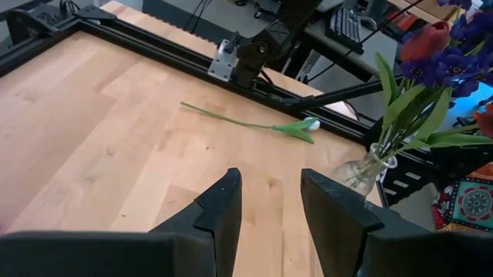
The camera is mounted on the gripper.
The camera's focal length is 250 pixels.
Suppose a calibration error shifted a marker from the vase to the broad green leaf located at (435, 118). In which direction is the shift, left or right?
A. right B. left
A
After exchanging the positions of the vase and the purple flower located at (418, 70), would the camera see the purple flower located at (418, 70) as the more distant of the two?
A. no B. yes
B
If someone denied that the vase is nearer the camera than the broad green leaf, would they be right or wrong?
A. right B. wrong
A
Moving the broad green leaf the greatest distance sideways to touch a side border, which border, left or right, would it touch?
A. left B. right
A
